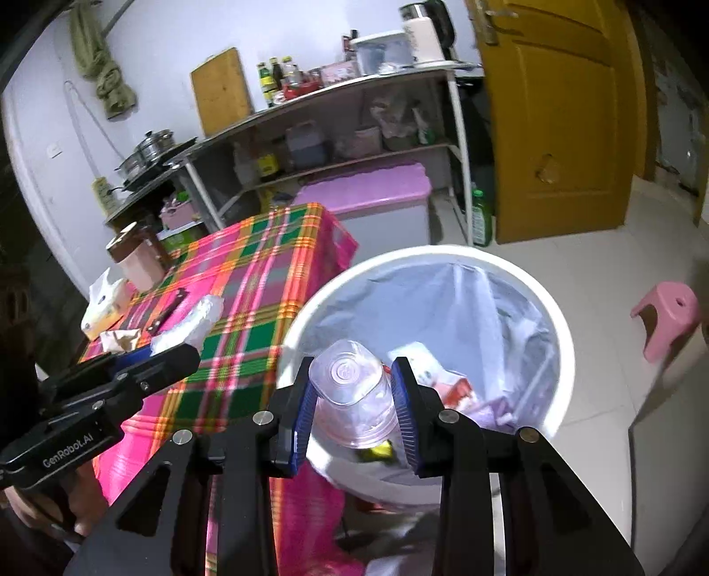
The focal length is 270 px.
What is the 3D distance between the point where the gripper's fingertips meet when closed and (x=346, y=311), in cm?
16.5

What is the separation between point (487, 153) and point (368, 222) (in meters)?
0.568

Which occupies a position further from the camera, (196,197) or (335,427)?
(196,197)

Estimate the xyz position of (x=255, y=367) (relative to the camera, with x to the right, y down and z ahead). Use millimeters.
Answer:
(-92, 66, 241)

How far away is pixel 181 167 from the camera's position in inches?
32.97

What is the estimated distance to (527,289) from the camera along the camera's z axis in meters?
0.210

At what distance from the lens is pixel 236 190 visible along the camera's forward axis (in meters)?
1.182

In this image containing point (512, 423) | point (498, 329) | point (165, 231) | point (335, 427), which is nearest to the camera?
point (335, 427)

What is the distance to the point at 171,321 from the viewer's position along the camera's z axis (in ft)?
1.138

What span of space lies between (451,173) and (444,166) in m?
0.046

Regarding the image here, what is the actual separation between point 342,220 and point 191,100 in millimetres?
1167

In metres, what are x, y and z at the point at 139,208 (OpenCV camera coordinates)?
(-1.146, -0.479, 1.075)

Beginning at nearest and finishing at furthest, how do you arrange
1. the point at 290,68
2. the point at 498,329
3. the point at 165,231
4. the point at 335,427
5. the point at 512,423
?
the point at 335,427 < the point at 512,423 < the point at 498,329 < the point at 290,68 < the point at 165,231

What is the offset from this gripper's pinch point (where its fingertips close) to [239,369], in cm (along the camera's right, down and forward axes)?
(-11.1, 3.3, 11.5)

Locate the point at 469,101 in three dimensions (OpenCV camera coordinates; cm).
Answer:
(47.7, -80.3, 82.2)

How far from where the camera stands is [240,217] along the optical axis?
122.1cm

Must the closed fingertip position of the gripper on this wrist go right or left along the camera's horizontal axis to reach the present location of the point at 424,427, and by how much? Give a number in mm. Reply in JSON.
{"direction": "right", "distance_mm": 21}

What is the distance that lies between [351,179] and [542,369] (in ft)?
3.419

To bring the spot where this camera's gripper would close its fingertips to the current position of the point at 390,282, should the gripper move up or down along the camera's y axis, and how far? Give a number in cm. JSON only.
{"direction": "up", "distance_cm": 5.4}

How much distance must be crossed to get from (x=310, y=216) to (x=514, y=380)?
38.7 cm

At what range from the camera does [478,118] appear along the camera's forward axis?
32.90 inches

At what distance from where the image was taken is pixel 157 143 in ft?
2.938

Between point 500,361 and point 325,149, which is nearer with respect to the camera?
point 500,361

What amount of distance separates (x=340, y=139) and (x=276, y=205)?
1.517 ft

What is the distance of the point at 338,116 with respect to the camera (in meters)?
1.063

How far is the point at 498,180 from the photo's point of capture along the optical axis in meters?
0.821

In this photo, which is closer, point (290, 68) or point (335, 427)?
point (335, 427)
